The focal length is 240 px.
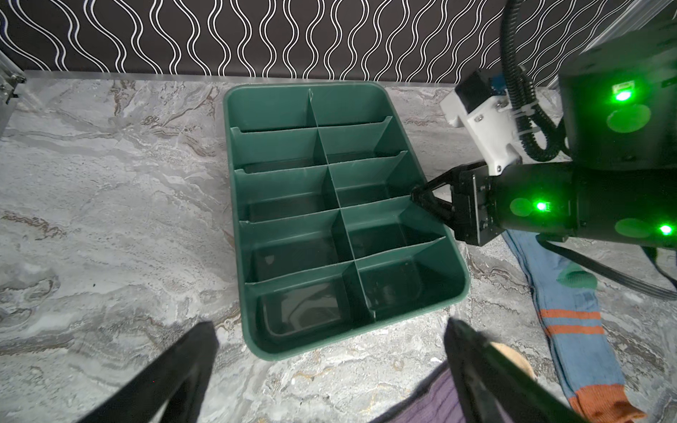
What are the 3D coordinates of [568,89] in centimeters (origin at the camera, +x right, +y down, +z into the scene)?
(14.1, -7.0, 14.8)

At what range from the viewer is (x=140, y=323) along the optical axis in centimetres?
25.8

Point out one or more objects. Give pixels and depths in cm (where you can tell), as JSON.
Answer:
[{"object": "green divided tray", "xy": [329, 343]}, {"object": "purple sock", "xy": [433, 403], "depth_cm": 27.9}, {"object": "blue sock", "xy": [575, 321], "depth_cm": 36.2}]

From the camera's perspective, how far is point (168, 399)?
0.074 metres

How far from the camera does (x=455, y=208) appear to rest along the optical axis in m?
0.232

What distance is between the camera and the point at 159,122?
360 mm

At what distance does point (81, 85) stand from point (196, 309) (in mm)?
380

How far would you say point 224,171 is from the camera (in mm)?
350

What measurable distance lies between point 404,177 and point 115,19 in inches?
19.05

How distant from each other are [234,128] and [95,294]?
22.6cm

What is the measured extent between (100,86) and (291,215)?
1.203 feet

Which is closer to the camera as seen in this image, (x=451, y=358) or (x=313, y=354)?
(x=451, y=358)

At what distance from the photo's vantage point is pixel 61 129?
0.323m

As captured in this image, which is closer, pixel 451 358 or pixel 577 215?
pixel 451 358

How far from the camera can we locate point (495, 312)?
0.354 m

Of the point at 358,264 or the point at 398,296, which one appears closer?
the point at 358,264

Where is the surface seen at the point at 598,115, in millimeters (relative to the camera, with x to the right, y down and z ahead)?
(150, -52, 142)

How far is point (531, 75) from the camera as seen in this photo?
2.070ft
